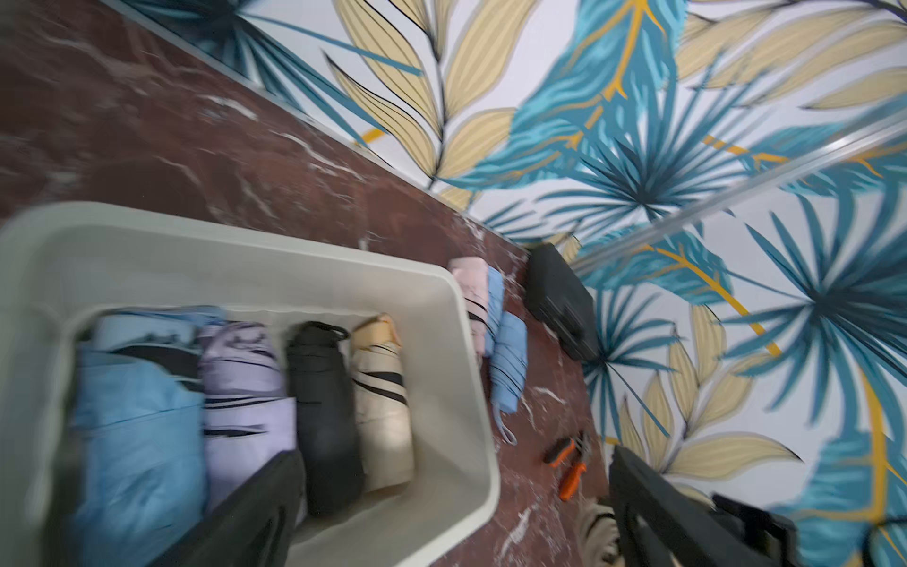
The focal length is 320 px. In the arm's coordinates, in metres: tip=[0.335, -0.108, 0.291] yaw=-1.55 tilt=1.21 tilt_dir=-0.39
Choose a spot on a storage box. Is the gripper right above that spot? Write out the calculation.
Storage box: at (89, 258)
Going straight down, the gripper lands at: (217, 484)
Gap right in the image ≈ -0.114 m
Gap up in the image ≈ 0.097 m
Image right, in the arm's axes = (cos(yaw), sin(yaw)) = (cos(-1.55), sin(-1.55)) = (0.021, -1.000)
Image up, in the arm's axes = (-sin(yaw), cos(yaw)) = (1.000, 0.021)
Move = gap right × image right + gap up × image up = -0.114 × (0.021, -1.000) + 0.097 × (1.000, 0.021) = (0.095, 0.116) m
New position = tip + move = (0.335, -0.108) + (0.095, 0.116) = (0.430, 0.008) m
Length of the move = √(0.095² + 0.116²) = 0.150 m
Lined up (within 0.02 m)? 0.150 ≥ 0.02, so no
